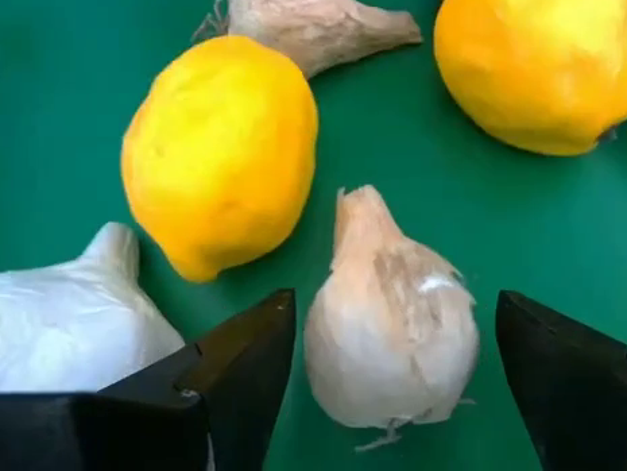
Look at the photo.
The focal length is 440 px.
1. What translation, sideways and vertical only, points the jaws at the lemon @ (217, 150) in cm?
4.1 cm left, then 4.0 cm up
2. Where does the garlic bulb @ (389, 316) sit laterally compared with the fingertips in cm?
0.4 cm left
